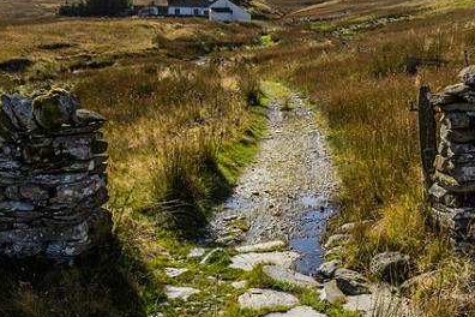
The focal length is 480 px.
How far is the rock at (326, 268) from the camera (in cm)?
454.7
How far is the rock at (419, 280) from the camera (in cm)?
388.8
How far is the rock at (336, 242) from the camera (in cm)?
517.2
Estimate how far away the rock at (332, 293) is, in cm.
401.6
